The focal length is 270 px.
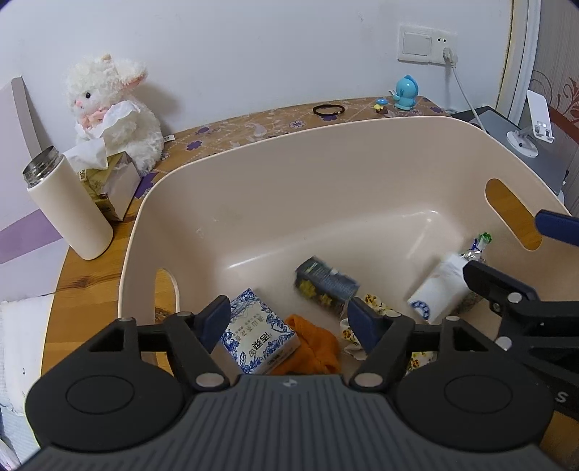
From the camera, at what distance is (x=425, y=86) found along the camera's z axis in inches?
20.15

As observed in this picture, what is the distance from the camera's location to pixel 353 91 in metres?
0.505

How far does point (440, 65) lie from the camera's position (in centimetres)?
47.2

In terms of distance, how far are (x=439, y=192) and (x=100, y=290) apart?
1.328 feet

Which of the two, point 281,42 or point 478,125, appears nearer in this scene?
point 281,42

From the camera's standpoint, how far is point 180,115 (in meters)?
0.463

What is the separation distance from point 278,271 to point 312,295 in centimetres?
4.4

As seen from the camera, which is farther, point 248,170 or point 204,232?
point 204,232

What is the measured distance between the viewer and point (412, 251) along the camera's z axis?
0.251 metres

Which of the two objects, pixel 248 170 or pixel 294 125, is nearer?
pixel 248 170

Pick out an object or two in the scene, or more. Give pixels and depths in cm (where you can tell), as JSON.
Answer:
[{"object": "black hair tie", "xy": [327, 110]}, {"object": "tissue box", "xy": [108, 180], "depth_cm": 30.4}, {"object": "blurred dark floral box", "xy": [325, 286], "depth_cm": 21.2}, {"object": "blue-and-white tissue pack", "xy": [259, 332], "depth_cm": 18.5}, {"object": "white roll", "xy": [439, 290], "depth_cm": 18.3}, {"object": "white flask", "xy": [67, 206], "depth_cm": 23.0}]

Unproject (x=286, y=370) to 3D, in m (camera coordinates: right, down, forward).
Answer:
(-0.004, 0.098, 0.179)

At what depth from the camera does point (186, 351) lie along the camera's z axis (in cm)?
7.2

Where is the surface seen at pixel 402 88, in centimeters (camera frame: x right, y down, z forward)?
(21.7, -28.4, 43.5)

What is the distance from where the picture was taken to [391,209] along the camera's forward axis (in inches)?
10.78

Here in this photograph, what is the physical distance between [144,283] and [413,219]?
0.262 meters

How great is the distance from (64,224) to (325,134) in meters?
0.308

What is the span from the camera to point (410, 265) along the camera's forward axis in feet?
0.794
